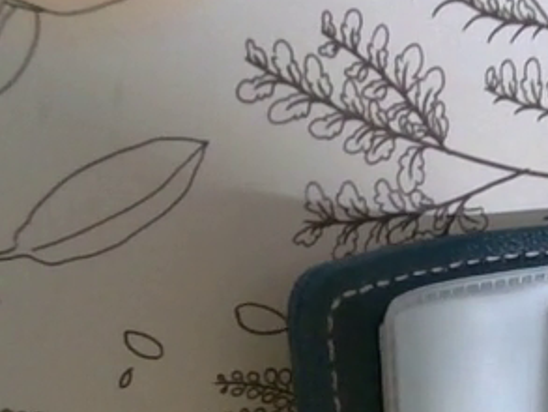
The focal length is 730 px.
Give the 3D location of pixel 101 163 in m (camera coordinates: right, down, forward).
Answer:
(-0.016, -0.004, 0.075)

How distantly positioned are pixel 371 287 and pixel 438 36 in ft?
0.10

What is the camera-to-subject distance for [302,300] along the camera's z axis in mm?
77

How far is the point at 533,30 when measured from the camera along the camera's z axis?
8.8 cm

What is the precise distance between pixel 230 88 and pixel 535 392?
0.182ft

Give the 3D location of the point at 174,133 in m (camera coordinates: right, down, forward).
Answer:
(-0.010, -0.007, 0.077)

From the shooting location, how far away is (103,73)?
2.91 inches

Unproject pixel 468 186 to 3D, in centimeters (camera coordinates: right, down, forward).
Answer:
(2.4, -0.2, 8.8)

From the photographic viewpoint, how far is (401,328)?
8.3 cm

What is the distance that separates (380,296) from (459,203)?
17 mm

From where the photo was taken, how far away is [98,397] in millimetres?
78

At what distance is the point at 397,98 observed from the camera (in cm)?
8.4

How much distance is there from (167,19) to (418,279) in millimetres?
38

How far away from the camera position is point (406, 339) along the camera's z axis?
84 mm

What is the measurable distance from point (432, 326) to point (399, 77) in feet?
0.10

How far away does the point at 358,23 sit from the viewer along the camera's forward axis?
3.19 inches

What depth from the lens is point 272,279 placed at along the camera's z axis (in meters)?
0.08
